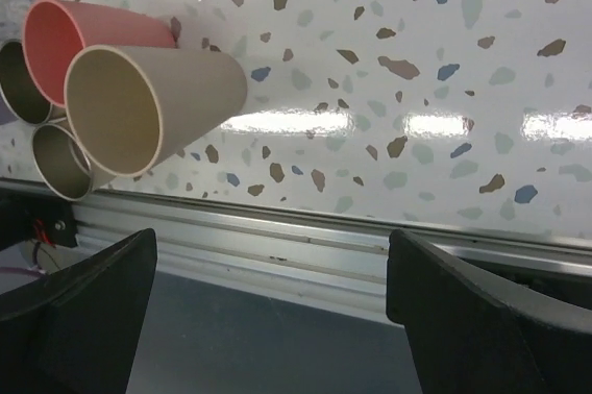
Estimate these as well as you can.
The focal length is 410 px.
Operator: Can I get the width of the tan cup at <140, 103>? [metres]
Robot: 0.078
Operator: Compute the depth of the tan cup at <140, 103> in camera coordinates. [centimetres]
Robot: 32.3
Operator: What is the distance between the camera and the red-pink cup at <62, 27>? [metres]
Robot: 0.319
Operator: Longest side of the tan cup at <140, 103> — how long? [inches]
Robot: 5.3
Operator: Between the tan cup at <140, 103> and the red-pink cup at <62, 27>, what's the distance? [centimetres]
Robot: 8.5
